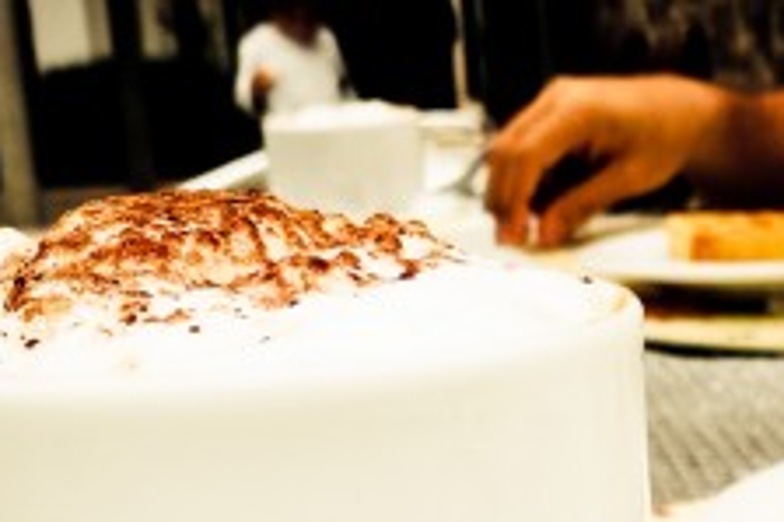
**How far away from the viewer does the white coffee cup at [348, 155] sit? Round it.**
89 cm

